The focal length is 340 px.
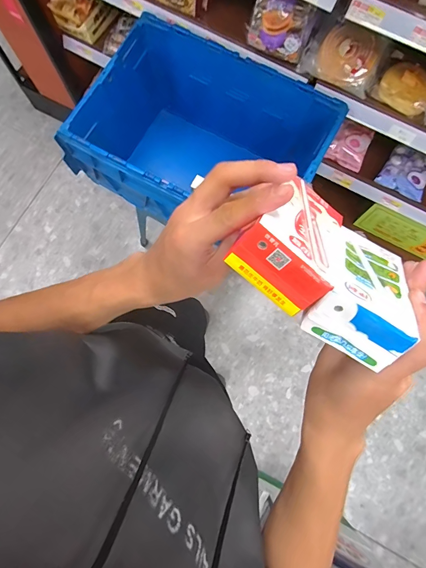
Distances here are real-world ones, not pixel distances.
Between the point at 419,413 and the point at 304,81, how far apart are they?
136.5cm

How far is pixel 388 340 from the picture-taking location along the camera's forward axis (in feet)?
0.725

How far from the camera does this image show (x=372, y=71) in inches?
32.07

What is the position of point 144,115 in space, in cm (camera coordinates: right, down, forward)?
(-21.9, -54.5, 110.5)

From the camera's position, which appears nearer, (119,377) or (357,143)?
(119,377)

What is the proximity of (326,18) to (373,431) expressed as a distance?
1.512 metres

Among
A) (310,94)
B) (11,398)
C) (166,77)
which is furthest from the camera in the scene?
(166,77)

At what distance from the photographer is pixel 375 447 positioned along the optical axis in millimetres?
1432

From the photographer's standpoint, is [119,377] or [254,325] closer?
[119,377]

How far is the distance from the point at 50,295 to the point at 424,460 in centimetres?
166.5

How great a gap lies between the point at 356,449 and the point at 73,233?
62.87 inches

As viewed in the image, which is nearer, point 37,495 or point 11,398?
point 37,495

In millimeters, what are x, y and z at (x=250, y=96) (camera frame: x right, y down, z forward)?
(106, -527, 963)

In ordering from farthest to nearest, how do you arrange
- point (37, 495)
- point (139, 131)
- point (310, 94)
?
point (139, 131), point (310, 94), point (37, 495)

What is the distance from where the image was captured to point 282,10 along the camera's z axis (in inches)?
30.78

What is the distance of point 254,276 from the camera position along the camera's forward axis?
230 millimetres

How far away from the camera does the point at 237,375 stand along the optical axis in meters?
1.489

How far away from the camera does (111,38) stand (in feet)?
3.959

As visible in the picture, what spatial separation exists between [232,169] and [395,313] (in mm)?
146

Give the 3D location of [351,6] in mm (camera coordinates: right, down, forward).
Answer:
(265, -531, 656)

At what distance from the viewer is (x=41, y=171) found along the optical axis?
170.0 centimetres

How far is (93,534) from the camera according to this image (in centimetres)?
18.3
